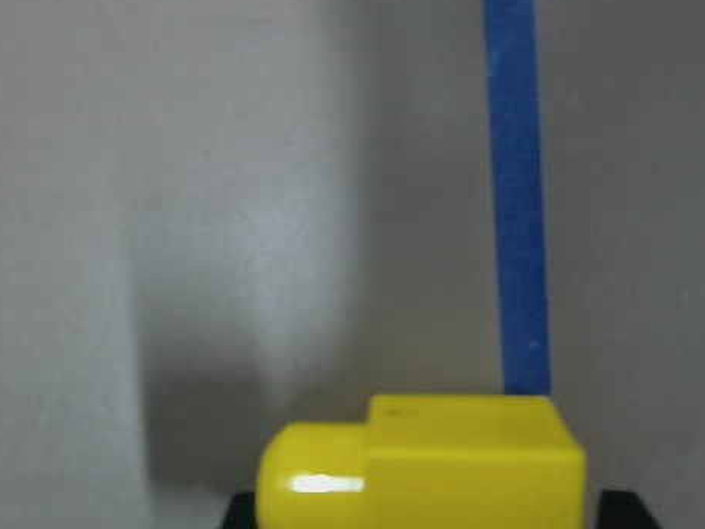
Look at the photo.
Tell me how far into the scene pixel (328,428) sits, measured from the camera. Report lengths in cm. No need to be exact.
13cm
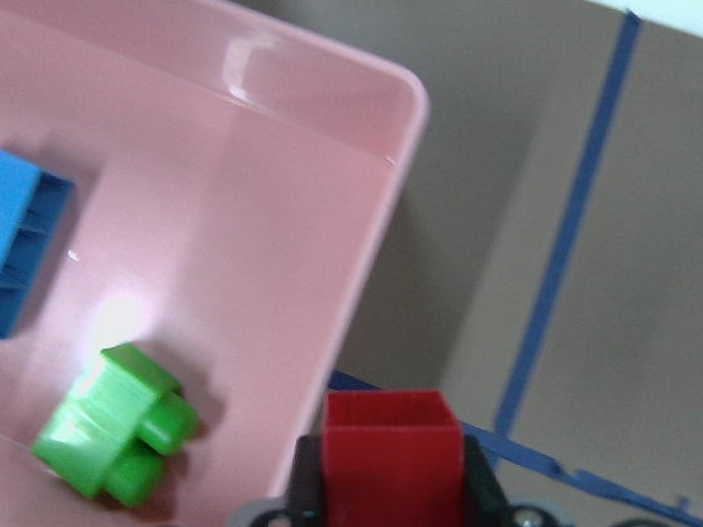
Tell me how far into the scene pixel (403,336) sits, measured from the camera. Report lengths in cm. No need to be exact.
31cm
